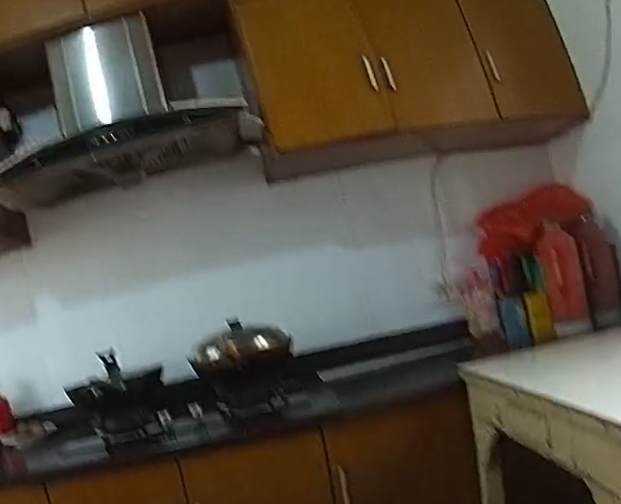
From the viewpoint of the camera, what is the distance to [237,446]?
137.9cm

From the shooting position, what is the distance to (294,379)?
1.921 metres

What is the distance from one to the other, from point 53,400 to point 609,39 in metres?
2.276

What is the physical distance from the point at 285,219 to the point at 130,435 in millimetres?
924

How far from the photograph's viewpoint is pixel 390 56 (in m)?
1.755

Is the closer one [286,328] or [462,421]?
[462,421]

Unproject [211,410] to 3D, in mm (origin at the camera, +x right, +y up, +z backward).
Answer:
(-279, -450, -1585)

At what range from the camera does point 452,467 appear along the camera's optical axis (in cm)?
143.0

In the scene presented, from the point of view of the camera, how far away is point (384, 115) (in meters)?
1.728

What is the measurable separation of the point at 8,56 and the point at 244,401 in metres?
1.404

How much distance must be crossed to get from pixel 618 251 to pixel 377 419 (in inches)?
43.90

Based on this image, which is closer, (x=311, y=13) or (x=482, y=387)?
(x=482, y=387)

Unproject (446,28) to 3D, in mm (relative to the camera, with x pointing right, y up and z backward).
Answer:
(467, 756, -1794)

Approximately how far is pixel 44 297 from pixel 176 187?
0.620 m

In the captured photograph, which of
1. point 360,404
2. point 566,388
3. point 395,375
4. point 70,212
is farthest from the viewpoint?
point 70,212

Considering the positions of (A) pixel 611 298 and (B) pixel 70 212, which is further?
(B) pixel 70 212

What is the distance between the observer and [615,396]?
819mm

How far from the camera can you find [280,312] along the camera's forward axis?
6.550 feet

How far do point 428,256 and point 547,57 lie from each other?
2.816ft

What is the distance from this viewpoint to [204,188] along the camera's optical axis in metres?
2.026

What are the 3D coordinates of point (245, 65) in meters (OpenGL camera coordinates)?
(-0.185, 0.609, -1.795)

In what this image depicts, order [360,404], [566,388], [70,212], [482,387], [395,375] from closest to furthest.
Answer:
[566,388], [482,387], [360,404], [395,375], [70,212]

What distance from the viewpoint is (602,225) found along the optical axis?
6.272 ft
